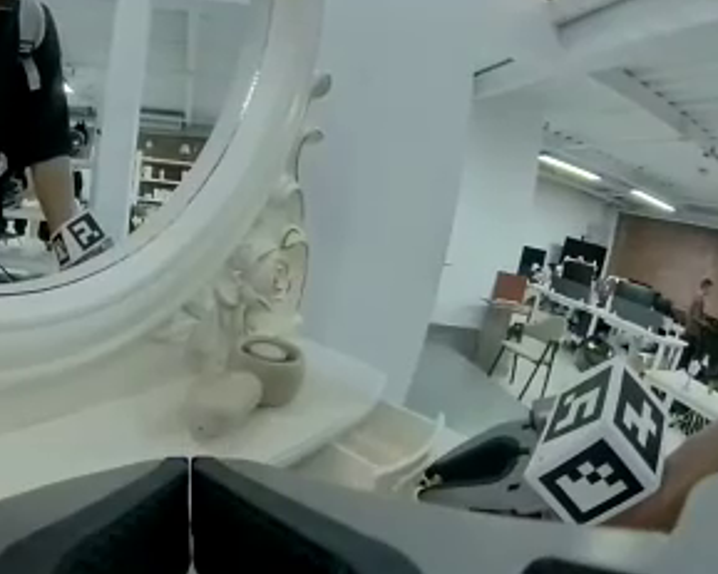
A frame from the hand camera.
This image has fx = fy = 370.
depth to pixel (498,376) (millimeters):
3845
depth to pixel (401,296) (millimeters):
827
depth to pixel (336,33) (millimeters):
628
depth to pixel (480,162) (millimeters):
3862
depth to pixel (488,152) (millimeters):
3875
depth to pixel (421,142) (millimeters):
758
